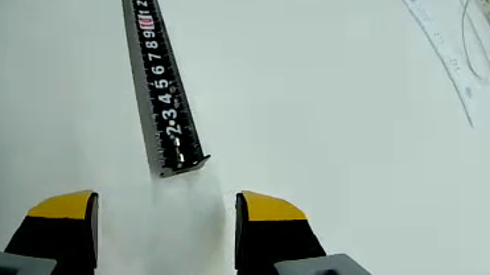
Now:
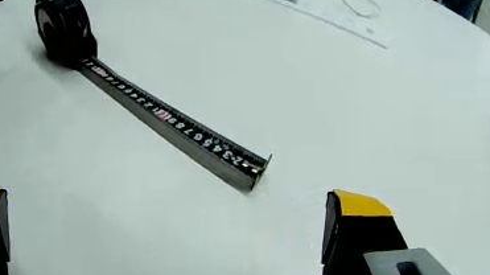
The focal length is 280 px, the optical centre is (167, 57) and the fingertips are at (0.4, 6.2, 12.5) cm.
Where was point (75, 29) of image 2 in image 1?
out of view
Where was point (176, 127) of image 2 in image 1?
[144, 44]
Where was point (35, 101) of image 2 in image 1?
out of view
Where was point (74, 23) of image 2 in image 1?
out of view
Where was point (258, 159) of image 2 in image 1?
[198, 147]
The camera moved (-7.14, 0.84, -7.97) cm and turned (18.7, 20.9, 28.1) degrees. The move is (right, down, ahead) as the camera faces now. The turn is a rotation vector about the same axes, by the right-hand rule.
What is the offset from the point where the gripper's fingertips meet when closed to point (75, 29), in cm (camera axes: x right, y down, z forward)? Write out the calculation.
In image 1: out of view, so can't triangulate
Depth by eye ≈ 30.6 cm
Right of the camera ≈ -10.4 cm
Down from the camera ≈ -3.1 cm
Offset = (right, down, depth) − fingertips = (-10.4, -3.1, 30.6) − (0.4, 6.2, 12.5) = (-10.8, -9.3, 18.1) cm
Is that point where the fingertips would close? no
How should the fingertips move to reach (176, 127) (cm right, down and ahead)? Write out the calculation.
In image 1: (144, 44)
Lens distortion: small
Corrected for the turn = (144, 44) rotated by (-18.7, -20.9, -28.1) degrees = (53, 181)
Parallax in x = 53 − 176 = -123 px
Pixels from centre = 53 − 167 = -114 px
Depth = (focal length × move right − pixels from centre × move ahead) ÷ parallax = (280 × (-7.14) − (-114) × (-7.97)) ÷ (-123) = (-1999.2 − 908.58) ÷ (-123) = -2907.78 ÷ (-123) = 23.6 cm
Right of the camera ≈ 0.8 cm
Down from the camera ≈ 6.1 cm
Offset = (right, down, depth) − fingertips = (0.8, 6.1, 23.6) − (0.4, 6.2, 12.5) = (0.4, -0.1, 11.1) cm
Is that point where the fingertips would close? no
